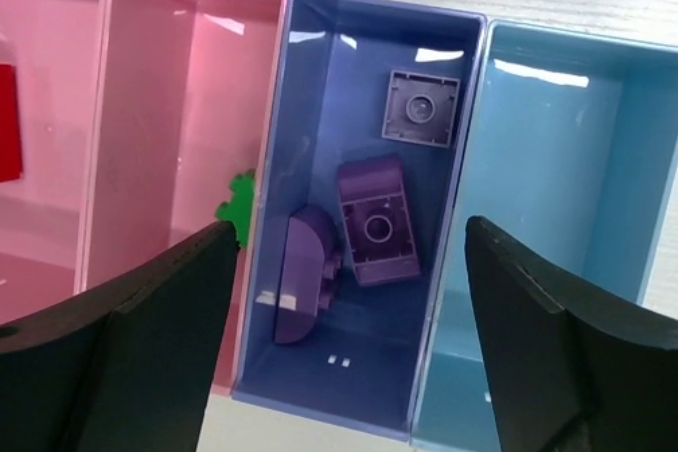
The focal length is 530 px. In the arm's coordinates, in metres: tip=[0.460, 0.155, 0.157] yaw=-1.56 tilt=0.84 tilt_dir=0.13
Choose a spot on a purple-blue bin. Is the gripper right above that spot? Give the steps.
Purple-blue bin: pixel (326, 77)
Spot straight below the gripper: (388, 192)
Gap right in the picture ≈ -0.031 m
Gap up in the picture ≈ 0.055 m
Picture right, in the arm's axes = (cos(yaw), sin(yaw)) = (cos(-1.56), sin(-1.56)) = (0.011, -1.000)
Picture up, in the arm's axes = (-sin(yaw), cos(yaw)) = (1.000, 0.011)
Move = gap right × picture right + gap up × picture up = -0.031 × (0.011, -1.000) + 0.055 × (1.000, 0.011) = (0.055, 0.032) m
Goal = tip + move = (0.460, 0.155) + (0.055, 0.032) = (0.515, 0.187) m
Distance to move = √(0.055² + 0.032²) = 0.064 m
Lined up (within 0.02 m)? 0.064 ≥ 0.02, so no
